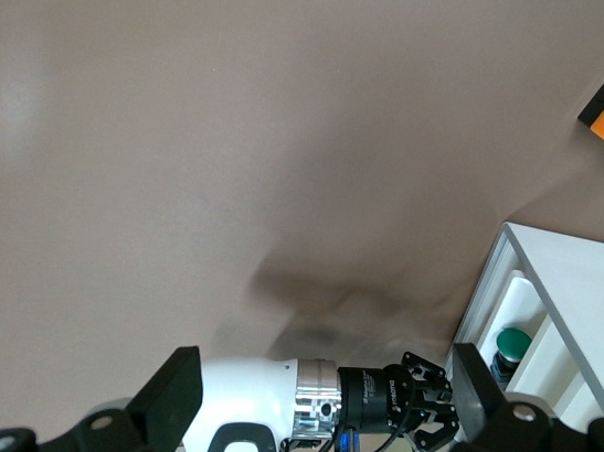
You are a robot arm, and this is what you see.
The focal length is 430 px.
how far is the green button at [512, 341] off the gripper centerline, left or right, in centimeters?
19.1 centimeters to the right.
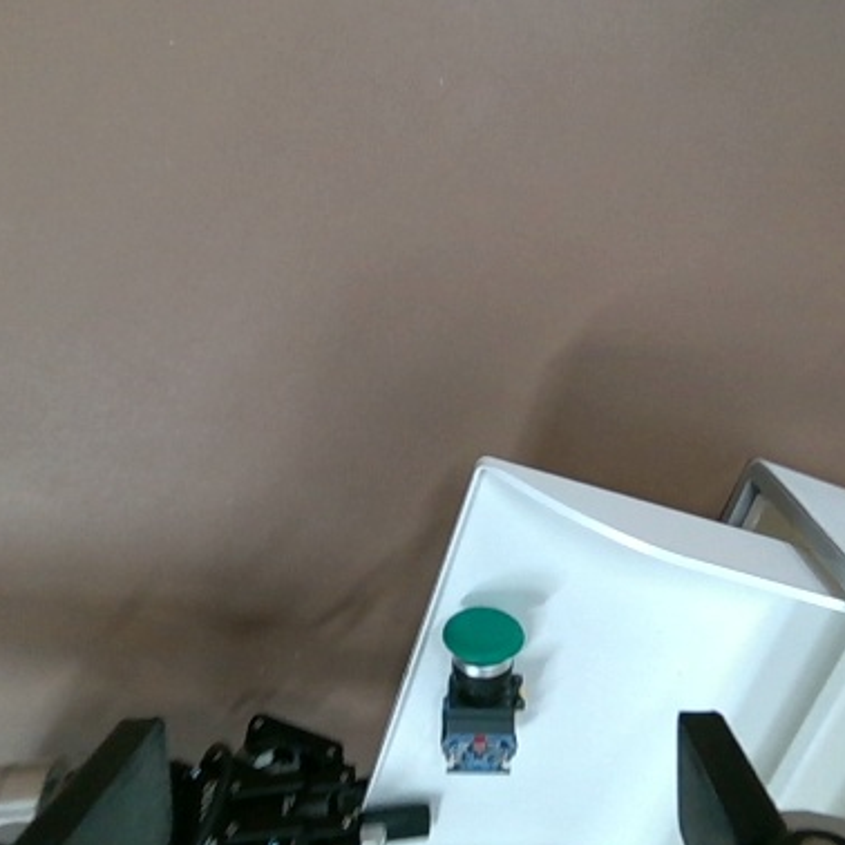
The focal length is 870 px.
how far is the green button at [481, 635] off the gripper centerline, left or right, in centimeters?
1.4 centimeters to the right.
